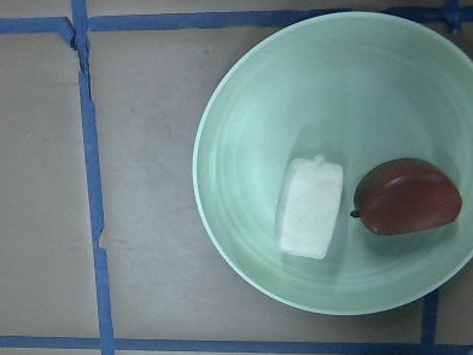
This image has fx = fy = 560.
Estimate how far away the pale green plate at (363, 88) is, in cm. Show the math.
True size ≈ 19.7 cm
Edge pixels: (351, 12), (351, 313)
Size in the image = 313 − 12 = 301 px
Depth = focal length × true size ÷ size in the image = 560 × 19.7 ÷ 301 = 36.7 cm
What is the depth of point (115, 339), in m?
0.43
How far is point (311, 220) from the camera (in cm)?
34.9
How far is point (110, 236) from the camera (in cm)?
41.2
